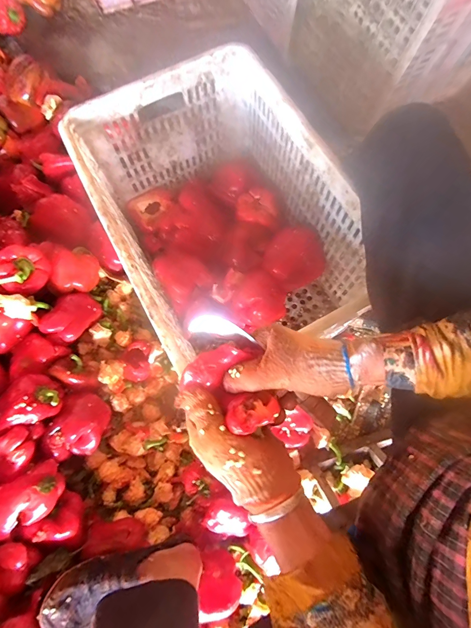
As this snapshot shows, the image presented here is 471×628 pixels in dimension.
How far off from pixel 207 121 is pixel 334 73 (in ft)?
1.126

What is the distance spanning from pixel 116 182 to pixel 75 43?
0.524 meters

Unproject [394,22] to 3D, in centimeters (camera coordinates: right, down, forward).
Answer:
(28.7, -52.6, 59.3)

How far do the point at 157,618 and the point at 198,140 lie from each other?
81.7cm

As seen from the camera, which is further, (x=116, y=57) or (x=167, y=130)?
(x=116, y=57)

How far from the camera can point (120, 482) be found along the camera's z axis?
63.3 cm

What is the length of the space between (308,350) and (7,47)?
45.59 inches

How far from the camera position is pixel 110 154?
645 millimetres

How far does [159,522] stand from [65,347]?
37.3 cm

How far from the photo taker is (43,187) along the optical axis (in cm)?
75.1

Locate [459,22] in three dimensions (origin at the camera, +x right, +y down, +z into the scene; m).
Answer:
(0.413, -0.538, 0.607)

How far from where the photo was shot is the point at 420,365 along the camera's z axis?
0.965ft

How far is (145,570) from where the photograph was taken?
0.505m

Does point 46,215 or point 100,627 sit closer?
point 100,627

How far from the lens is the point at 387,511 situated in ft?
0.968

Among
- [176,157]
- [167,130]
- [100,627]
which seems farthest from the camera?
[176,157]

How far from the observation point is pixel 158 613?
0.400 m

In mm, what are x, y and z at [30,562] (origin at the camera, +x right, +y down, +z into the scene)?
(-315, 381, 505)

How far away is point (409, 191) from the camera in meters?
0.363

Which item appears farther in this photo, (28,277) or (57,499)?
(28,277)

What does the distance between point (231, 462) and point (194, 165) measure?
27.68 inches

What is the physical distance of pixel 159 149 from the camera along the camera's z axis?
692 millimetres

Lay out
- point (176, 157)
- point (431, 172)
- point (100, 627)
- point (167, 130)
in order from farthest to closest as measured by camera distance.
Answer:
1. point (176, 157)
2. point (167, 130)
3. point (100, 627)
4. point (431, 172)
